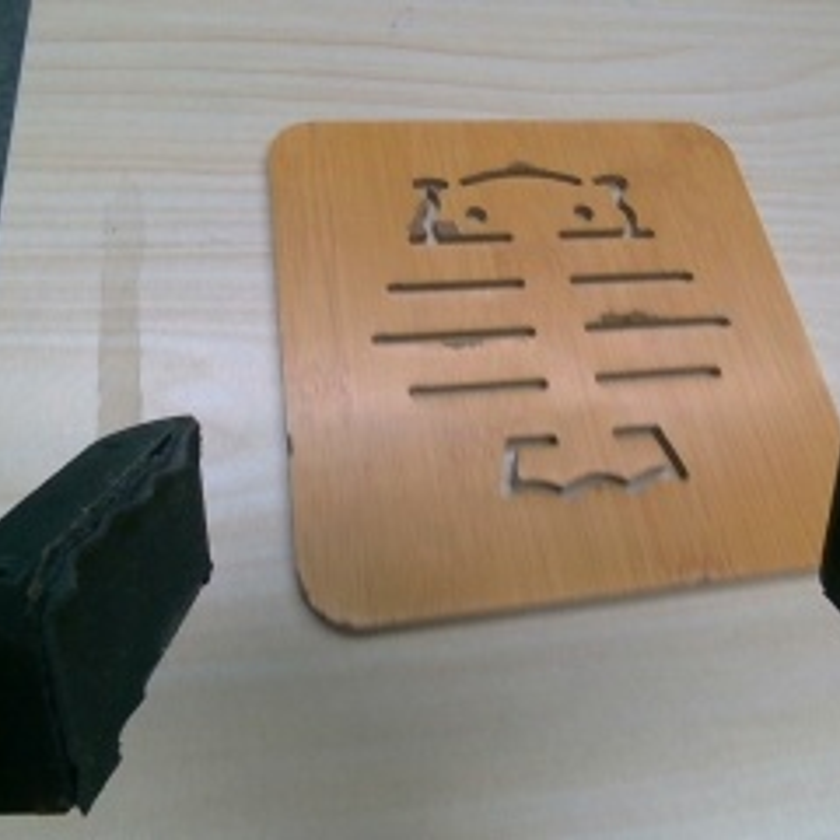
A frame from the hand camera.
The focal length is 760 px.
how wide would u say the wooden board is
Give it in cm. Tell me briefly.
Close to 14.1 centimetres.
